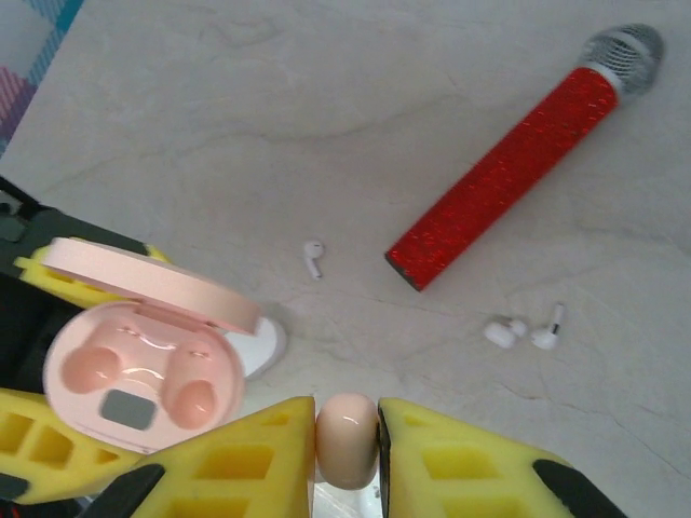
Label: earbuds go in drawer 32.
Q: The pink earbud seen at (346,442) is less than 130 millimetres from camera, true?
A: Yes
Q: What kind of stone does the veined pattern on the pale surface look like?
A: Marble
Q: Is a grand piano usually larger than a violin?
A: Yes, a grand piano is usually much larger than a violin.
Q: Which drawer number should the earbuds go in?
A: The earbuds should go in drawer 32.
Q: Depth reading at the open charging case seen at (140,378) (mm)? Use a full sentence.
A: In this image, the depth of the open charging case seen at (140,378) is roughly 126 millimetres.
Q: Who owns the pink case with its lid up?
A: The photo can't tell me who owns the pink case.
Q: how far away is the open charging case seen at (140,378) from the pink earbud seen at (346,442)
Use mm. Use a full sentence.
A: A string stretched from the pink earbud seen at (346,442) to the open charging case seen at (140,378) would measure 73 millimetres.
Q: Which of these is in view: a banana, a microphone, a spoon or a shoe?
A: Microphone
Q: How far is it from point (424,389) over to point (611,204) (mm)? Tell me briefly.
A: The distance separating point (424,389) and point (611,204) is roughly 185 millimetres.
